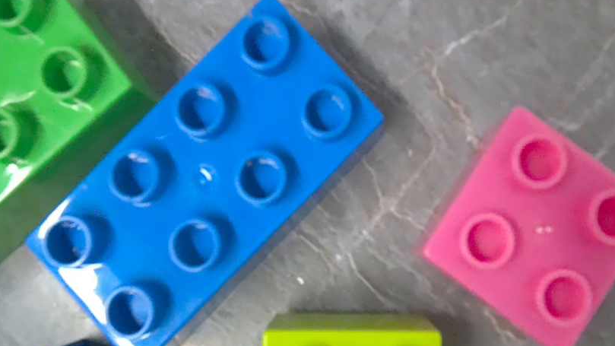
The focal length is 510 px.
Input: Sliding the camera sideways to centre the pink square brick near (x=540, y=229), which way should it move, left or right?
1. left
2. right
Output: 2. right
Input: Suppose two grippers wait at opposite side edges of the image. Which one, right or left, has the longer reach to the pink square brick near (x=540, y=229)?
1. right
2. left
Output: 2. left
